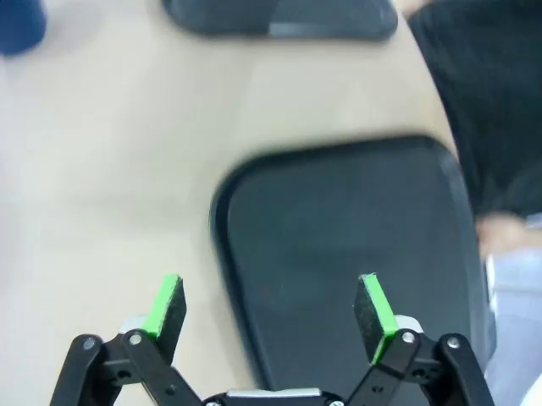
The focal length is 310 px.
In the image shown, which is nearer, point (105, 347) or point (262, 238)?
point (105, 347)

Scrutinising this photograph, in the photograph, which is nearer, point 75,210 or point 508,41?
point 75,210

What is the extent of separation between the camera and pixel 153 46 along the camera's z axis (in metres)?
0.222

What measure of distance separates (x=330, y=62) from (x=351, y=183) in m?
0.123

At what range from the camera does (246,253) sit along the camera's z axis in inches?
8.66

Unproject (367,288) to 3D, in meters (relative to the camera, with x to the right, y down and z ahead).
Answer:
(0.039, 0.033, 0.119)

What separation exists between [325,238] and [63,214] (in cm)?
20.3

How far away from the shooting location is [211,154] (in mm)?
226

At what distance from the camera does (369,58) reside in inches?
11.15

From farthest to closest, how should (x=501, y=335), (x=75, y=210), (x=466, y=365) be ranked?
(x=501, y=335) > (x=75, y=210) > (x=466, y=365)

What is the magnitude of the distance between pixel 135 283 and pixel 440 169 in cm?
30.2

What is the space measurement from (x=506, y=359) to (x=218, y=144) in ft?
7.575

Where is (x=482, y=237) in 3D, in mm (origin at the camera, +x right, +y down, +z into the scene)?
(275, 36, 332)

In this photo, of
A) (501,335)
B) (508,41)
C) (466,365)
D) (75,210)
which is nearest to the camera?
(466,365)

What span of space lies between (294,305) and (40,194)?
21.5cm

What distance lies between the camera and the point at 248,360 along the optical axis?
0.206 meters

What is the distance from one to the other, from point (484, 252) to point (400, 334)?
1.123ft

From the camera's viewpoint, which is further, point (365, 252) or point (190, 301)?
point (365, 252)

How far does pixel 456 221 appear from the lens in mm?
284

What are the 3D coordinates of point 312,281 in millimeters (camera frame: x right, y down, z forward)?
(32, 56, 232)

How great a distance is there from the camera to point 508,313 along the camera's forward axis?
1457mm

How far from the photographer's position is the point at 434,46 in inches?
12.29

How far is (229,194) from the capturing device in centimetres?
22.0
